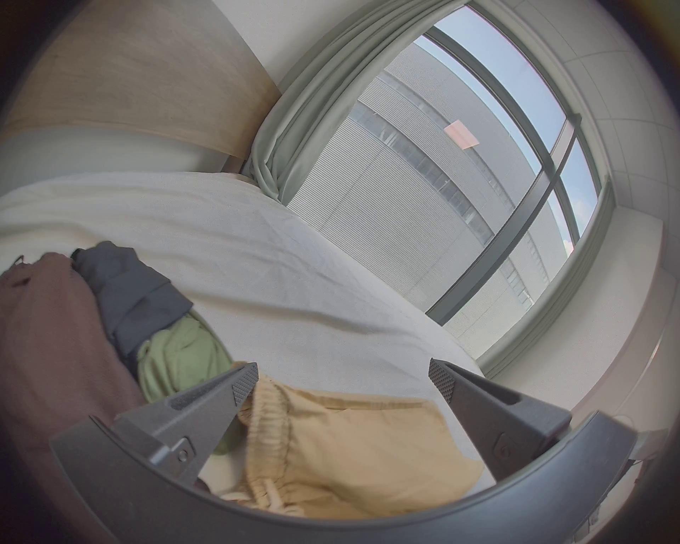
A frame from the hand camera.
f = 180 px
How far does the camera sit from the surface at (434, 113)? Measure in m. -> 0.81 metres
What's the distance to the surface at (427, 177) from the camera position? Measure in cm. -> 98 centimetres
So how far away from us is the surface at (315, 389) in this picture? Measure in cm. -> 24 centimetres
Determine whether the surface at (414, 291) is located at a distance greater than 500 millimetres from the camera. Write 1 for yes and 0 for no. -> 1
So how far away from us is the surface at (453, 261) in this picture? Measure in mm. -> 1184 millimetres
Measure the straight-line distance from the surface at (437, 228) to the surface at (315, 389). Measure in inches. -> 47 inches
